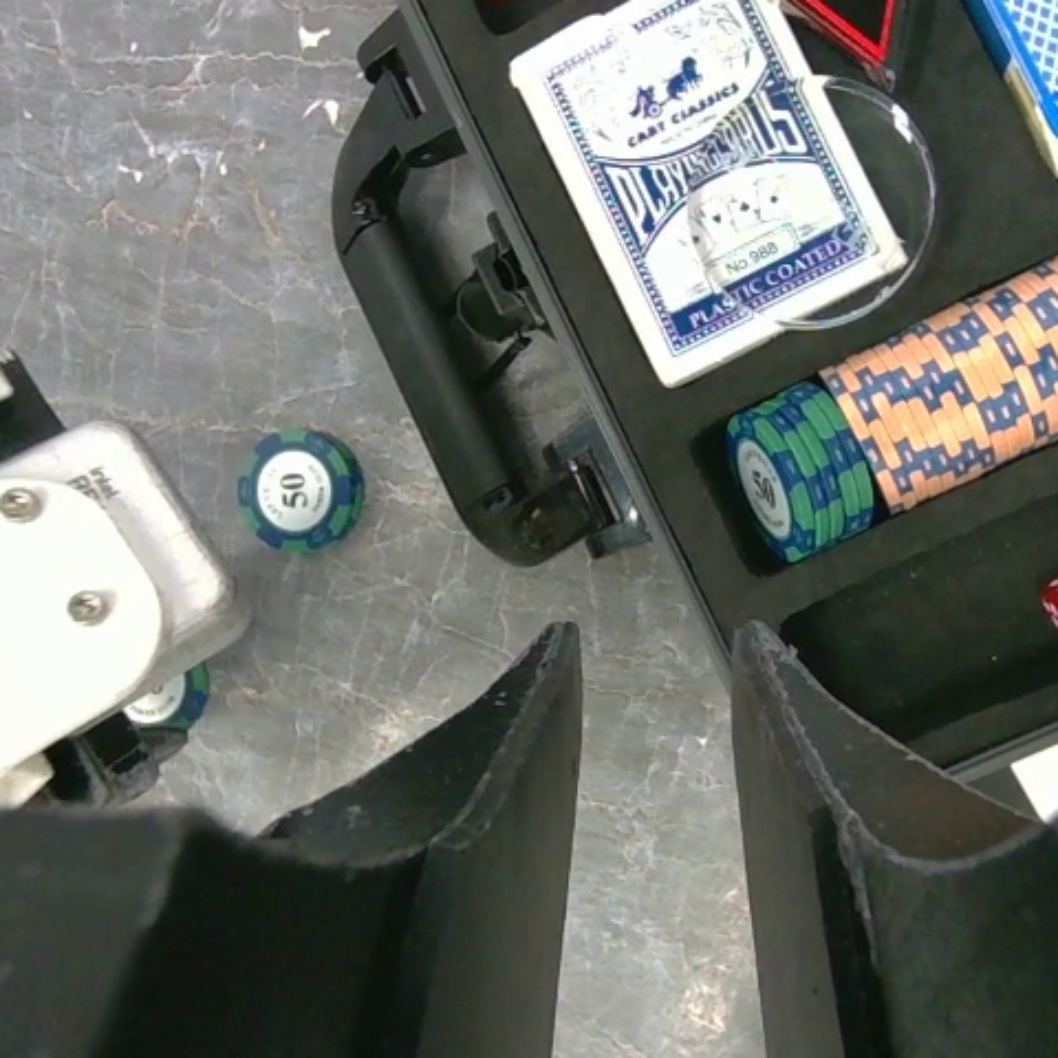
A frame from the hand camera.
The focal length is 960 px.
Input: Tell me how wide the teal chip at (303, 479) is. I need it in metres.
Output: 0.043m
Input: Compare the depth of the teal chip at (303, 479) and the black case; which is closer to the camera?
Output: the black case
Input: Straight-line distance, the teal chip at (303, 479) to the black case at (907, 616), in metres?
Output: 0.194m
